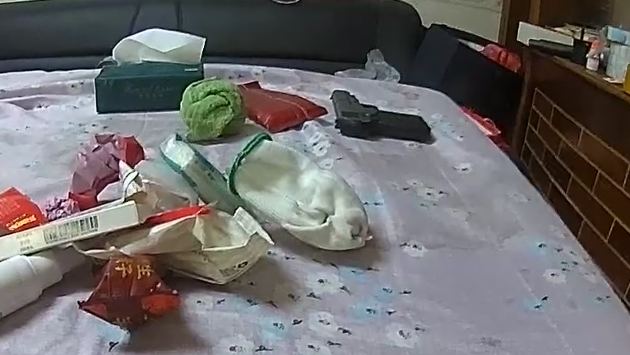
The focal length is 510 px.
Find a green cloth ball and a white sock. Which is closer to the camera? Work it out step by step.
Green cloth ball: pixel (213, 107), depth ≈ 52.5 cm
White sock: pixel (306, 197), depth ≈ 34.2 cm
Compare the depths: 34.2 < 52.5
Answer: white sock
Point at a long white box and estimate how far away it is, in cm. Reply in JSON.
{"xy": [56, 234], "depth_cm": 28.9}
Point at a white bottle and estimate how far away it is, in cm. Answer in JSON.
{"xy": [3, 292], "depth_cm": 26.6}
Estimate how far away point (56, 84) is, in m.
0.699
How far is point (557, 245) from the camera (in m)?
0.371
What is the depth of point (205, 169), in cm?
33.8
